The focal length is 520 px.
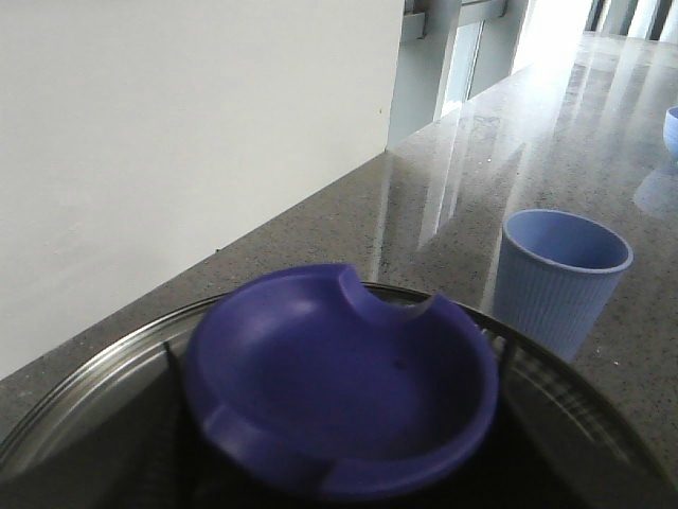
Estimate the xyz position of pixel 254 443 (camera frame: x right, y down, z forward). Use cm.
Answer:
(-1.2, 3.1, 7.7)

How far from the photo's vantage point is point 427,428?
0.282ft

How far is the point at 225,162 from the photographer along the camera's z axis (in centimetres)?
46.0

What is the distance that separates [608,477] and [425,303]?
4.5 cm

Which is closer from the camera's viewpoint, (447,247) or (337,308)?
(337,308)

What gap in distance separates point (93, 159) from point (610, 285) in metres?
0.34

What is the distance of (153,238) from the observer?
414 mm

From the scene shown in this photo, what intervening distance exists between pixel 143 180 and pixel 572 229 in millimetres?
318

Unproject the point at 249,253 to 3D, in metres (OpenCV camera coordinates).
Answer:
(-0.085, 0.019, 0.490)

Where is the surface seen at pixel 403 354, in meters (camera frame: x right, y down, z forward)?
(0.012, 0.023, 0.099)

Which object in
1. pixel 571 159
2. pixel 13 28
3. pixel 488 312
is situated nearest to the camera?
pixel 13 28

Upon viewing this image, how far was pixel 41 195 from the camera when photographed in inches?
12.68

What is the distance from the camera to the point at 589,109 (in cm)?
105.9

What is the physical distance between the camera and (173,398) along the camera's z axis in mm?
83

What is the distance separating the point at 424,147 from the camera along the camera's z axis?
787 millimetres

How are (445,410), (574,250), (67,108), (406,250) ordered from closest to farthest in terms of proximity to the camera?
(445,410) → (67,108) → (574,250) → (406,250)

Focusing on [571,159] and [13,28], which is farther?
[571,159]

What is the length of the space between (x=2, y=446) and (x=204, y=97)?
31.9cm

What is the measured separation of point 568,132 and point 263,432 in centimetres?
95.1

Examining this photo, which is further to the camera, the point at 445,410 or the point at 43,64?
the point at 43,64

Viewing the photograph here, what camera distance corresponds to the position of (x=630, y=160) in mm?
813

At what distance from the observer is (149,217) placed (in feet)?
1.32
